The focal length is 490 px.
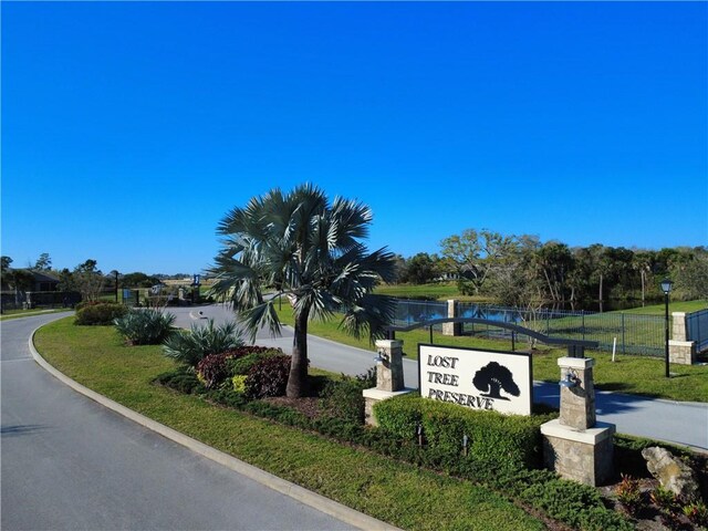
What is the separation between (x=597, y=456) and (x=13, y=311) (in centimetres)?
5336

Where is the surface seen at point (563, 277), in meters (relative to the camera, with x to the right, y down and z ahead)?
(22.98, 1.27, 54.09)

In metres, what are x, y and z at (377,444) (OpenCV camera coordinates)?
(0.34, 2.57, 7.11)

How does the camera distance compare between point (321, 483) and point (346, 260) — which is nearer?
point (321, 483)

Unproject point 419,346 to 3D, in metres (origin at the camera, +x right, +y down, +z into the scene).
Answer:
(1.06, 1.31, 7.93)

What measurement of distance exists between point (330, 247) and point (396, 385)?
10.1ft

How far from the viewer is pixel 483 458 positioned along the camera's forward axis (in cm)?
632

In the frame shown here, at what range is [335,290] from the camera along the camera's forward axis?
9516mm

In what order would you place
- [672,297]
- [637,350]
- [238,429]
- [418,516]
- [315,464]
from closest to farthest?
[418,516]
[315,464]
[238,429]
[637,350]
[672,297]

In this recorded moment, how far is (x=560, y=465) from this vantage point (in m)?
6.01

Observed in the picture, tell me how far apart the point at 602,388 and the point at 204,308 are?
37815 mm

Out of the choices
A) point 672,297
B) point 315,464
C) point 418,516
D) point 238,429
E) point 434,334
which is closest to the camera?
point 418,516

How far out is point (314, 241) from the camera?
377 inches

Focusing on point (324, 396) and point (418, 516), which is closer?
point (418, 516)

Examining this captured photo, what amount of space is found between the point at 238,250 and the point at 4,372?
9.58 meters

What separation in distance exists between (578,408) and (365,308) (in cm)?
458

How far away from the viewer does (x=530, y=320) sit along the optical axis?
65.2 ft

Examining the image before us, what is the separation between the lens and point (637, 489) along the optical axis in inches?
213

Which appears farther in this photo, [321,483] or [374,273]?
[374,273]

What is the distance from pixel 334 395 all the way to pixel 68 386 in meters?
7.51

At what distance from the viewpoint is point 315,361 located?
53.2ft

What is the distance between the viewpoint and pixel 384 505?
17.7 feet

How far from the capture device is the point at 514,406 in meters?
6.72
